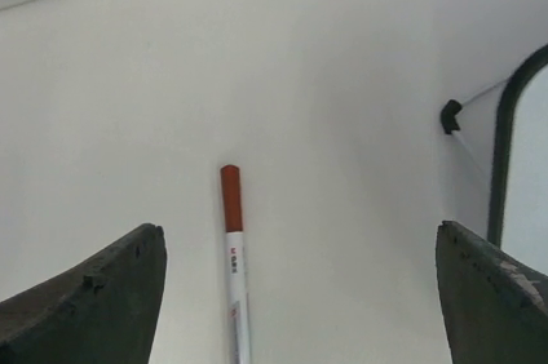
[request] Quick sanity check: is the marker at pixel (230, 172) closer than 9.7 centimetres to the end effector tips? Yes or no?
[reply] No
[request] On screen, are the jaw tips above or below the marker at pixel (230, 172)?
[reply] Below
